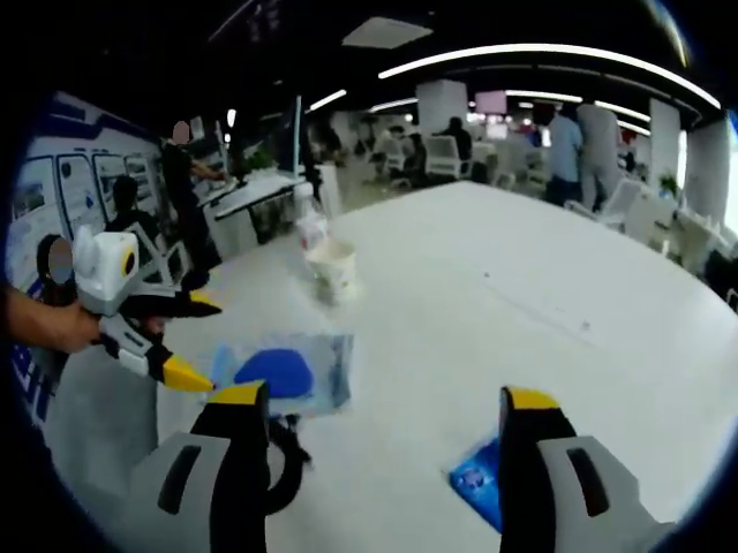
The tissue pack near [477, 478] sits 5.7 inches from the camera.
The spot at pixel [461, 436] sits 7.6 inches from the camera.
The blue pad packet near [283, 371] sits 10.6 inches from the camera.
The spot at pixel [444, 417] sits 8.4 inches from the camera.
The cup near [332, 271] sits 13.7 inches from the camera.
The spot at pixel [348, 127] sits 172.0 inches from the camera.
